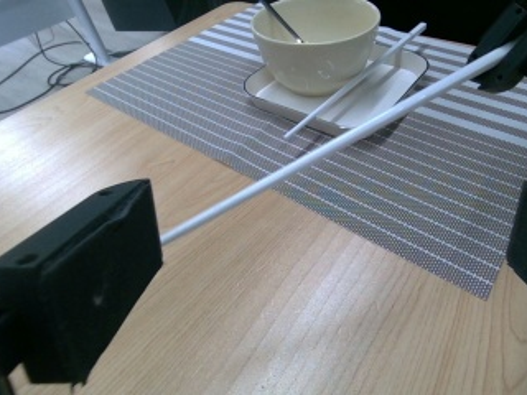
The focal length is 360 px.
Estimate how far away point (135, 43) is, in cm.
176.8
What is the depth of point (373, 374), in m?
0.185
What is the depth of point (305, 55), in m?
0.301
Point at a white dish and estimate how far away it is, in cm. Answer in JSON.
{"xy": [392, 78], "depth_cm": 37.5}
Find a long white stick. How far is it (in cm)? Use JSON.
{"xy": [481, 65], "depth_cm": 18.2}
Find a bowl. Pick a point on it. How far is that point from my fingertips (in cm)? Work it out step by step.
Where the fingertips would meet: pixel (343, 203), depth ≈ 11.2 cm
Bowl: pixel (312, 66), depth ≈ 31.2 cm
Forward = object depth - fingertip depth = 31.2 - 11.2 = 20.0 cm
Right of the fingertips ≈ -0.9 cm
Down from the fingertips ≈ -11.6 cm
Straight-line distance = √(forward² + right² + down²) = √(20.0² + (-0.9)² + (-11.6)²) = 23.1 cm
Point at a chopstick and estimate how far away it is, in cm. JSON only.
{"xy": [394, 46], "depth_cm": 37.9}
